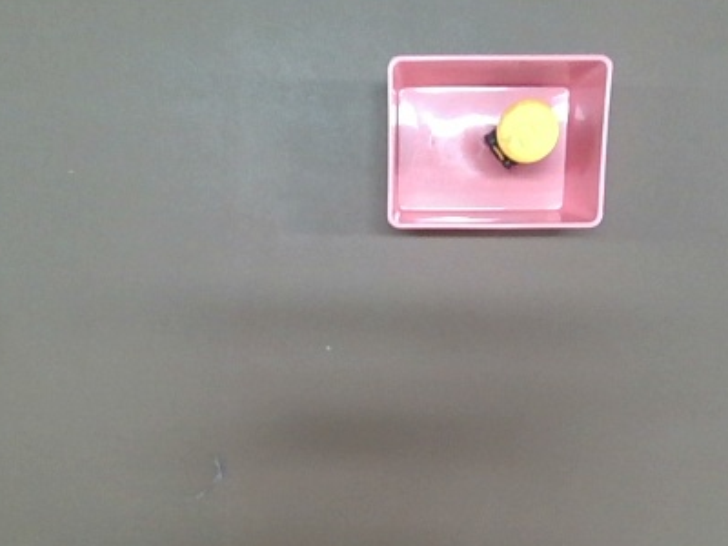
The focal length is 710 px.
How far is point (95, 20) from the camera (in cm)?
51.3
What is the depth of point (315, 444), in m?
0.585
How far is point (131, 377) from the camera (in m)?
0.574
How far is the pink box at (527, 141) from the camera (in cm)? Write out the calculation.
Real span ≈ 15.4 cm
Opposite edges: (390, 141), (605, 141)
Span in pixels = 605 - 390 = 215 px
Distance from the camera = focal length * real span / span in pixels = 710 * 15.4 / 215 = 50.9 cm
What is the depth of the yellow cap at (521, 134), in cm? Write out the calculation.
Real span ≈ 3.9 cm
Opposite edges: (499, 146), (556, 117)
Span in pixels = sqrt((556 - 499)^2 + (146 - 117)^2) = 64 px
Distance from the camera = focal length * real span / span in pixels = 710 * 3.9 / 64 = 43.3 cm
